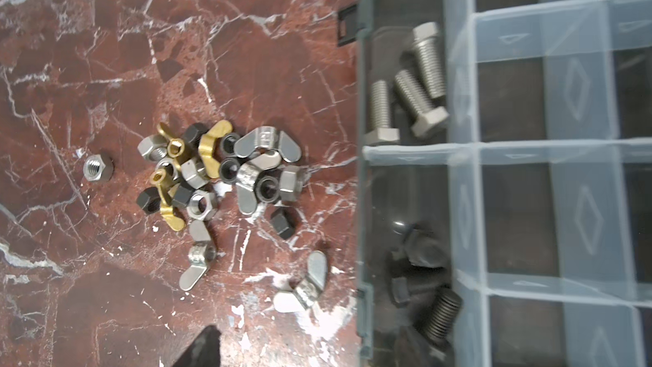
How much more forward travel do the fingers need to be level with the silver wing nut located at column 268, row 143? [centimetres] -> 15.5 cm.
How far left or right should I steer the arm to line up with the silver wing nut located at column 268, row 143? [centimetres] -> Left 3.4 cm.
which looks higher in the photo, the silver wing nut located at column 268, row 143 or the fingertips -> The silver wing nut located at column 268, row 143.
